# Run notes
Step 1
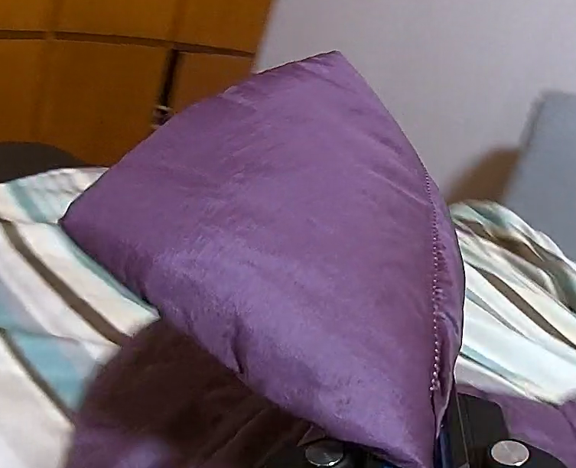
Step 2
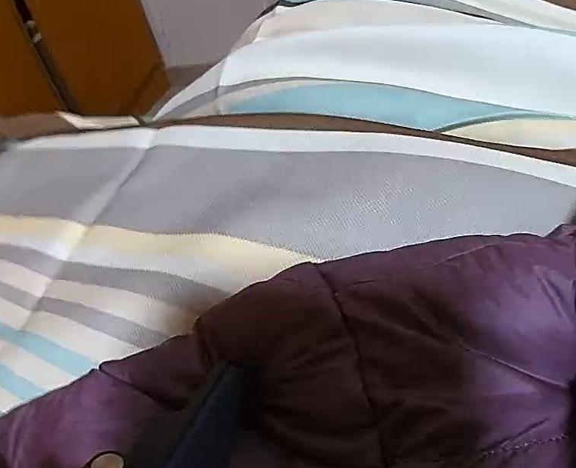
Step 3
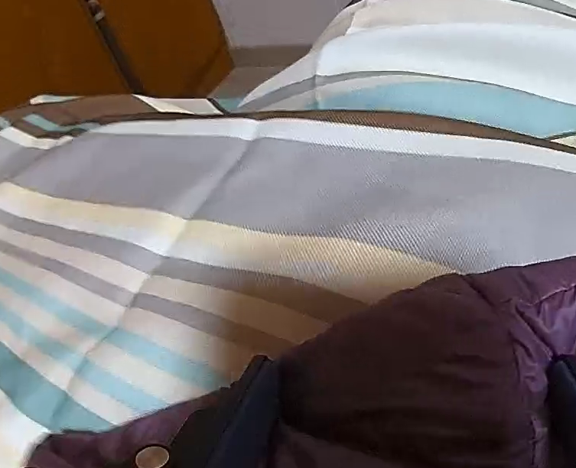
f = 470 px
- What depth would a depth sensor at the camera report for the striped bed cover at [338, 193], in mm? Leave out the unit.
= 167
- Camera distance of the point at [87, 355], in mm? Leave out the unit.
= 166
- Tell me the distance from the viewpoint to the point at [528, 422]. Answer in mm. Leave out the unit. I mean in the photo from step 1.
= 302
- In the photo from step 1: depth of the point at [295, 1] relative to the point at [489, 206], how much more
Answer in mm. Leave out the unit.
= 578
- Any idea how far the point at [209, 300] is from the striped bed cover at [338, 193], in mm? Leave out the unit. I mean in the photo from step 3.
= 58
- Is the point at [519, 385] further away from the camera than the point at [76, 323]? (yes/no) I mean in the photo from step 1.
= yes
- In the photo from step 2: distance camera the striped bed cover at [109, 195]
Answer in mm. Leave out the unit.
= 199
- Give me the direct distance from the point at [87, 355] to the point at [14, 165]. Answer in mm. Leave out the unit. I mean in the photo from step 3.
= 222
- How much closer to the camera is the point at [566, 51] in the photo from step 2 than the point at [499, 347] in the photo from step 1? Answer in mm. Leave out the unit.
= 272
